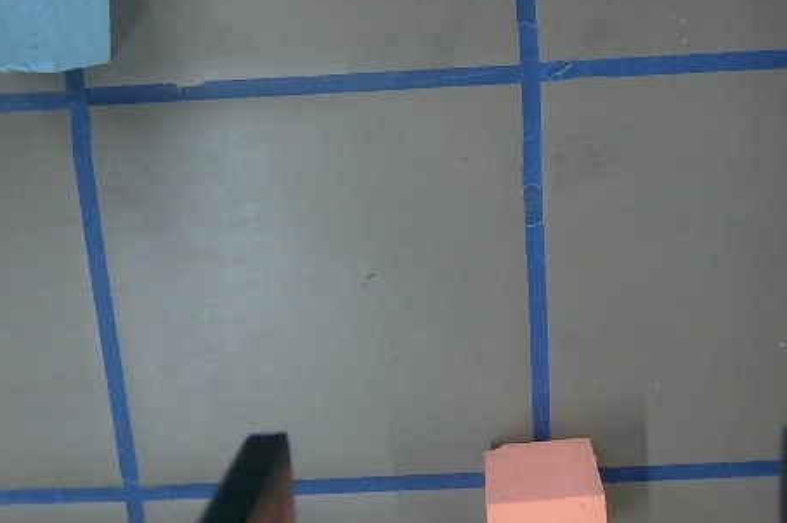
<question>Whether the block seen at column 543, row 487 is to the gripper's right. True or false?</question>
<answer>true</answer>
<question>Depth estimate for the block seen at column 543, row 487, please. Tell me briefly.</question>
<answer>I'd estimate 0.425 m.</answer>
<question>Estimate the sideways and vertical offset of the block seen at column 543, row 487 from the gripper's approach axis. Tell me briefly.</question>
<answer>Go 0.025 m to the right and 0.145 m down.</answer>
